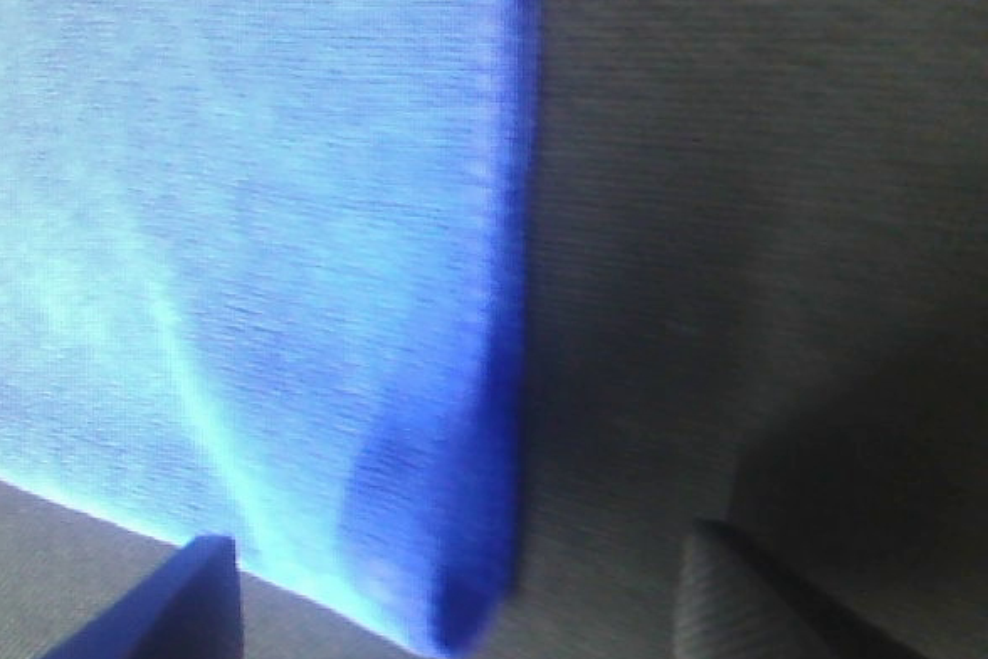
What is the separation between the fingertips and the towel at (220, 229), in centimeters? 7.7 centimeters
